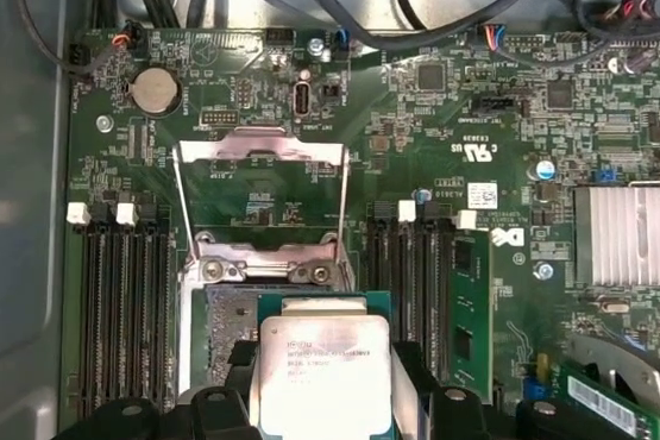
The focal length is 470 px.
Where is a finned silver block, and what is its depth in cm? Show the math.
Pixel: (627, 225)
Opposite edges: (627, 187), (627, 284)
Span in the image = 284 - 187 = 97 px
Physical span: about 4.1 cm
Distance = focal length * physical span / span in the image = 470 * 4.1 / 97 = 19.9 cm
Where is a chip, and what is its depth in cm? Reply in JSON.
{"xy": [428, 73], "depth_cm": 21.2}
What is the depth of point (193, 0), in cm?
22.8
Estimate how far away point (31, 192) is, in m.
0.187
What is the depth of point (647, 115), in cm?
20.9
